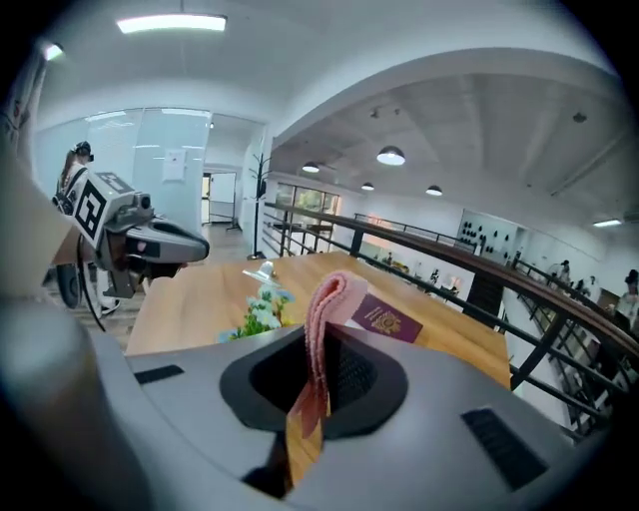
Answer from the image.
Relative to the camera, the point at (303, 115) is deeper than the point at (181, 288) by 43.5 inches.
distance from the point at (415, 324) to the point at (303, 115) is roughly 89.4 inches
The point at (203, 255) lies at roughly 6.7 inches from the camera.
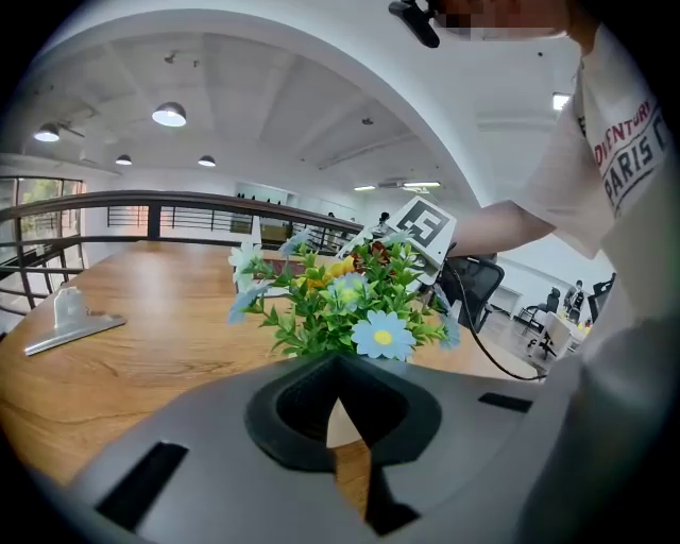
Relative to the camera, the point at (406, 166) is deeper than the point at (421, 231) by 154.7 inches.
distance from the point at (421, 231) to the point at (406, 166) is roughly 213.6 inches
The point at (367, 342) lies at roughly 3.9 inches from the camera.
